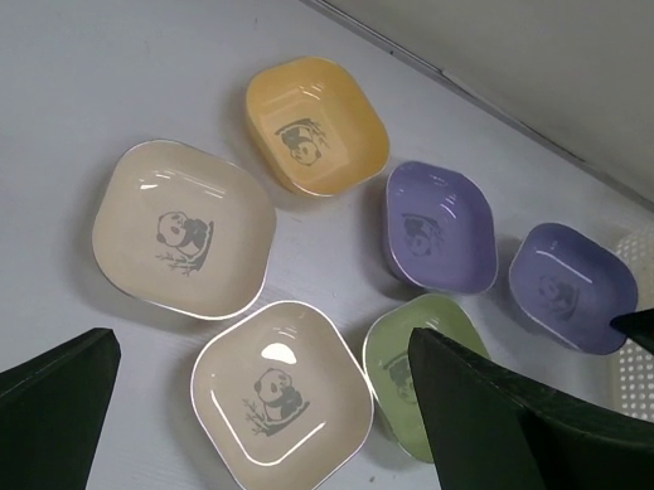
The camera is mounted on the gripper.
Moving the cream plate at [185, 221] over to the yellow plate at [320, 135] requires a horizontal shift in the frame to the right.
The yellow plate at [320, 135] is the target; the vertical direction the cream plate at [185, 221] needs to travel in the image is up.
